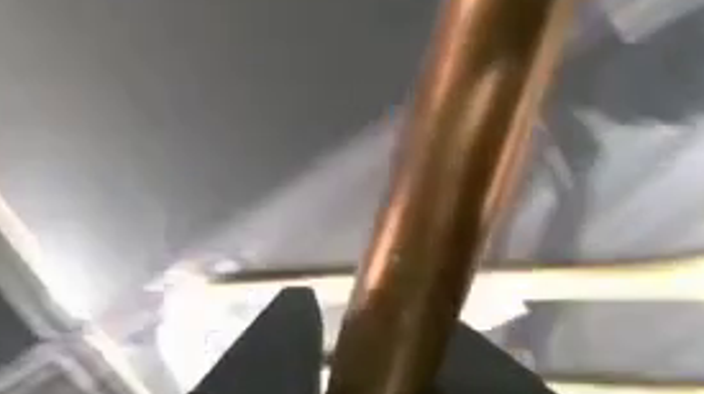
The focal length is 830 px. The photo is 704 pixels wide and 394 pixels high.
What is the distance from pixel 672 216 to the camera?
0.235 meters

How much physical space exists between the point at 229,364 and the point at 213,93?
0.695 feet

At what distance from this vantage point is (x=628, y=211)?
238 millimetres

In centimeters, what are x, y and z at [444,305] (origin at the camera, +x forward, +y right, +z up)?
(7.1, 0.7, -0.9)

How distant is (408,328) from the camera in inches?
2.85

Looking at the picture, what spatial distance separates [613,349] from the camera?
0.830 ft

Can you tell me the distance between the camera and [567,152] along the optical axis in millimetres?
242

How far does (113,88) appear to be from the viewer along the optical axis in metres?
0.296

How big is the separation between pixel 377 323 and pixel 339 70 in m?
0.197

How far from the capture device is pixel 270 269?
295mm

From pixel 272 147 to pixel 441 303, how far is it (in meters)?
0.214

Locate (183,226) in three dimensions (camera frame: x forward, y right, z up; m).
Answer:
(0.305, -0.063, -0.011)

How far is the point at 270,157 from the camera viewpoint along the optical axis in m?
0.283

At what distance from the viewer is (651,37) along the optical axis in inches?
8.94

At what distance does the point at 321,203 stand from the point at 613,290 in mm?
93

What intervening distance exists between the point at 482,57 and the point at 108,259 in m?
0.284

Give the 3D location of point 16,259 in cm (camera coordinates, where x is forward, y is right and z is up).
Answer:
(34.4, -14.4, -2.7)
